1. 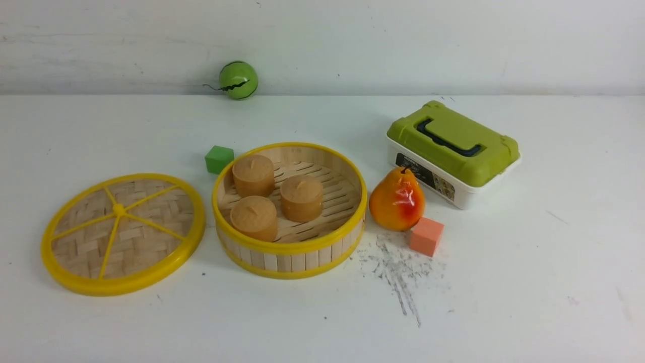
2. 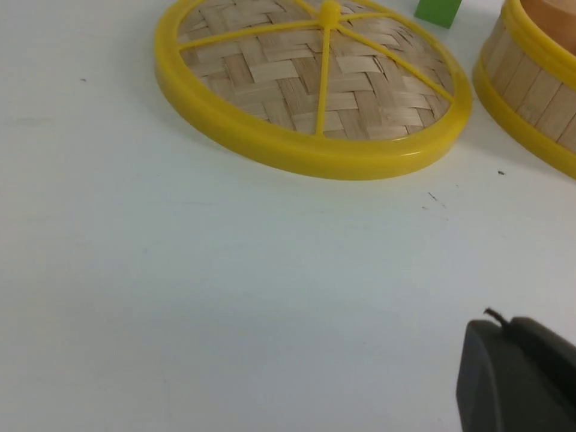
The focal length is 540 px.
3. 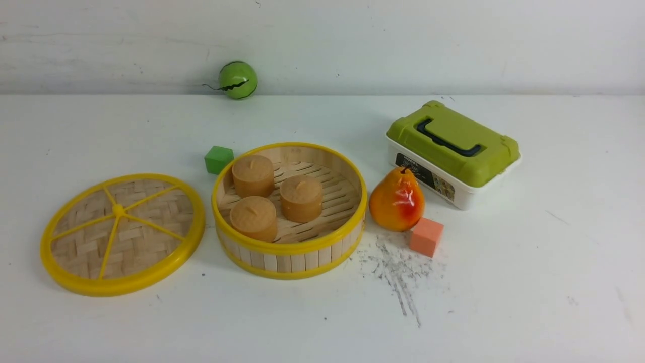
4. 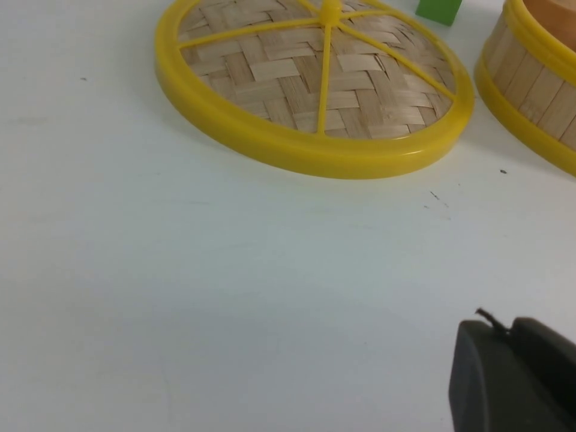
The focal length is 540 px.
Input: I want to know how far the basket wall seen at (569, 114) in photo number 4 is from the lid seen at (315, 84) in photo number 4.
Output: About 6.5in
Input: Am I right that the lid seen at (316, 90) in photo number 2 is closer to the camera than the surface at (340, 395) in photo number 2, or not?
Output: No
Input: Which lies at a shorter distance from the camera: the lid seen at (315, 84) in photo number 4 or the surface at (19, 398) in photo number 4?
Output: The surface at (19, 398) in photo number 4
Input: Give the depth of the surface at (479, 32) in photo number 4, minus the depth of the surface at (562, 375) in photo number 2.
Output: 15.9in
